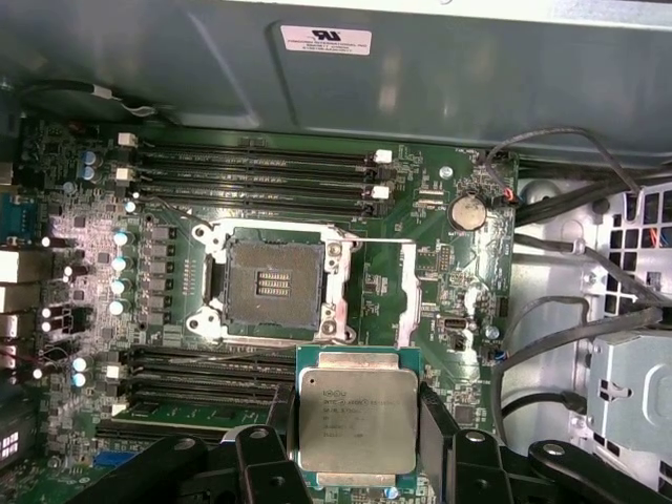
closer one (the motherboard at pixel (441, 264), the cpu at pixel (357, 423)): cpu
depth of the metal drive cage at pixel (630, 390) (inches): 6.7
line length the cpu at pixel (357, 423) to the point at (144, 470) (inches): 3.1
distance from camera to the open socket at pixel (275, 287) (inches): 9.9
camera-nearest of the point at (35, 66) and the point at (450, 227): point at (35, 66)
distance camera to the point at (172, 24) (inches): 5.6
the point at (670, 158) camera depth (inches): 9.5
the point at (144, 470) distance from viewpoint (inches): 3.4
